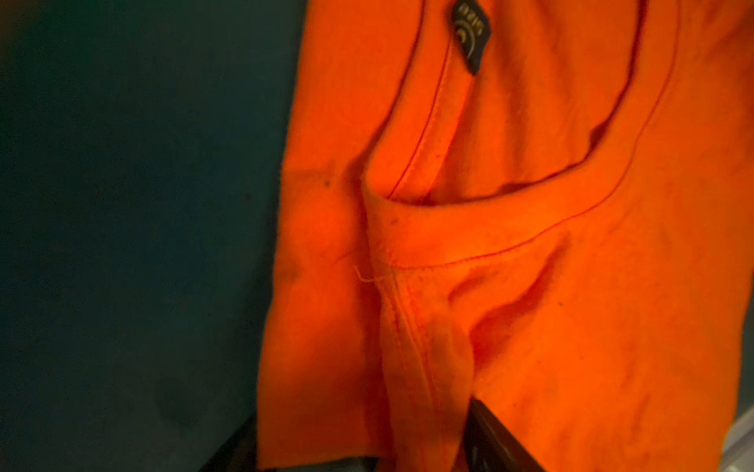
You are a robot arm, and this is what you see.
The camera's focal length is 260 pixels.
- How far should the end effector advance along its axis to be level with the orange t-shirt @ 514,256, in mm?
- Approximately 21 millimetres
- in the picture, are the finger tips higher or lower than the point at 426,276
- Lower
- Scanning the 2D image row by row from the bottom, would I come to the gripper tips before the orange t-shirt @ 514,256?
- Yes
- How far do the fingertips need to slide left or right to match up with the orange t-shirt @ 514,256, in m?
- 0.05 metres right
